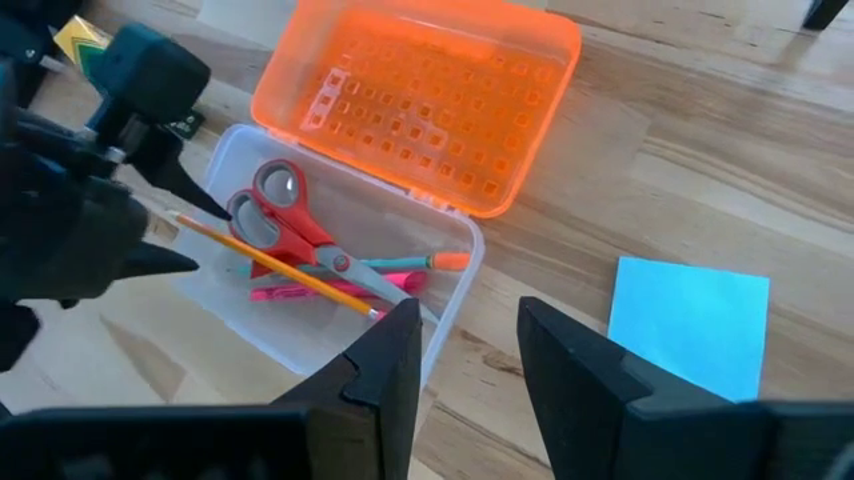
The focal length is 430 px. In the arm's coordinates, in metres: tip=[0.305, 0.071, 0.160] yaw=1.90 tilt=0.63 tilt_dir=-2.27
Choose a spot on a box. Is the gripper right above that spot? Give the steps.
Box: at (447, 286)
Where the gripper would land: (551, 315)
Offset right in the image: about -0.066 m
Offset up in the image: about 0.019 m
Image right, in the arm's axes = (cos(yaw), sin(yaw)) = (cos(1.90), sin(1.90)) = (-0.323, 0.946)
Image up, in the arm's axes = (-sin(yaw), cos(yaw)) = (-0.946, -0.323)
Move = offset right * image right + offset up * image up = -0.066 * (-0.323, 0.946) + 0.019 * (-0.946, -0.323) = (0.003, -0.069) m
Goal = tip + move = (0.305, 0.071) + (0.003, -0.069) = (0.308, 0.002) m
Distance to move = sqrt(0.003^2 + (-0.069)^2) = 0.069 m
Lined up (within 0.02 m)? 0.069 >= 0.02, so no
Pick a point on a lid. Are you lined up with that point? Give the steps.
Lid: at (420, 99)
Where the gripper would land: (551, 315)
Offset right in the image: about -0.087 m
Offset up in the image: about 0.157 m
Image right, in the arm's axes = (cos(yaw), sin(yaw)) = (cos(1.90), sin(1.90)) = (-0.323, 0.946)
Image up, in the arm's axes = (-sin(yaw), cos(yaw)) = (-0.946, -0.323)
Move = offset right * image right + offset up * image up = -0.087 * (-0.323, 0.946) + 0.157 * (-0.946, -0.323) = (-0.120, -0.133) m
Goal = tip + move = (0.305, 0.071) + (-0.120, -0.133) = (0.185, -0.062) m
Distance to move = sqrt((-0.120)^2 + (-0.133)^2) = 0.179 m
Lined up (within 0.02 m)? 0.179 >= 0.02, so no
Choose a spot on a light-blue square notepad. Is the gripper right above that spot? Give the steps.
Light-blue square notepad: at (687, 327)
Where the gripper would land: (551, 315)
Offset right in the image: about 0.074 m
Offset up in the image: about -0.006 m
Image right, in the arm's axes = (cos(yaw), sin(yaw)) = (cos(1.90), sin(1.90)) = (-0.323, 0.946)
Image up, in the arm's axes = (-sin(yaw), cos(yaw)) = (-0.946, -0.323)
Move = offset right * image right + offset up * image up = 0.074 * (-0.323, 0.946) + (-0.006) * (-0.946, -0.323) = (-0.018, 0.072) m
Goal = tip + move = (0.305, 0.071) + (-0.018, 0.072) = (0.287, 0.143) m
Distance to move = sqrt((-0.018)^2 + 0.072^2) = 0.074 m
Lined up (within 0.02 m)? 0.074 >= 0.02, so no
